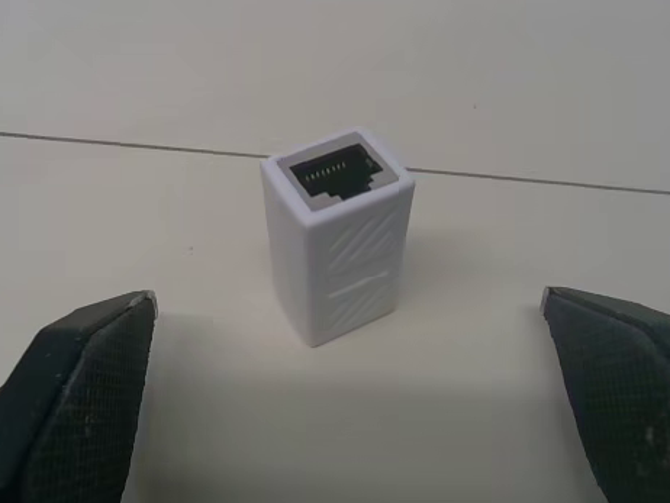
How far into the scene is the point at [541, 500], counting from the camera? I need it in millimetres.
92 millimetres
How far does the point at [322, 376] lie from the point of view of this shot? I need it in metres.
0.107 metres
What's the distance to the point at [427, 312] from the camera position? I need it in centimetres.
11.5 centimetres
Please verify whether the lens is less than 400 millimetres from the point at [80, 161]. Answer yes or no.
yes
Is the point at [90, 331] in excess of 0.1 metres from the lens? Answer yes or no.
no
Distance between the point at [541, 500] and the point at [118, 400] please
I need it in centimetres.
6.7 centimetres
